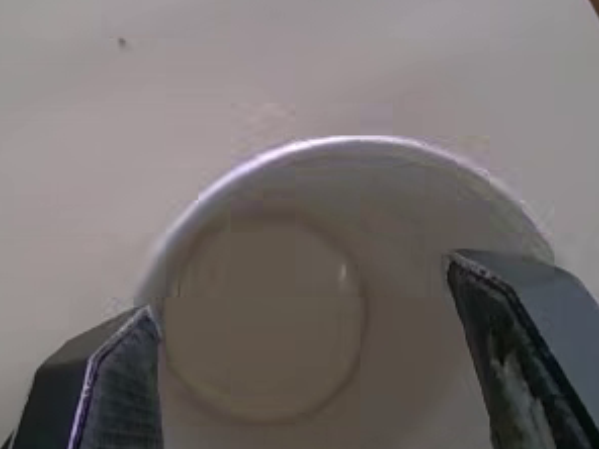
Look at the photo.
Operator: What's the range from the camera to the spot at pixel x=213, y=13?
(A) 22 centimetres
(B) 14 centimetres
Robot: (A)
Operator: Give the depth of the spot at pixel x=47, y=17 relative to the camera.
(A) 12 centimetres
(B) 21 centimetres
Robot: (B)
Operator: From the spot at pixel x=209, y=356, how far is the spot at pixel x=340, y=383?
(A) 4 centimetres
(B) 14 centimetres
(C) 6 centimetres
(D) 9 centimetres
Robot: (A)
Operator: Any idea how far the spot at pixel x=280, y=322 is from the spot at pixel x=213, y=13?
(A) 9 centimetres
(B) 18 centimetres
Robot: (A)
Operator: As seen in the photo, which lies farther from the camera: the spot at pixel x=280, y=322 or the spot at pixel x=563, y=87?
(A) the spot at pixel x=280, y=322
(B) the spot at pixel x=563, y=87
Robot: (B)
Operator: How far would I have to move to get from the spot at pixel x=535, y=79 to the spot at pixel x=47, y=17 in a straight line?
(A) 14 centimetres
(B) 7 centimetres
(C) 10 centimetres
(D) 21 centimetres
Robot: (A)
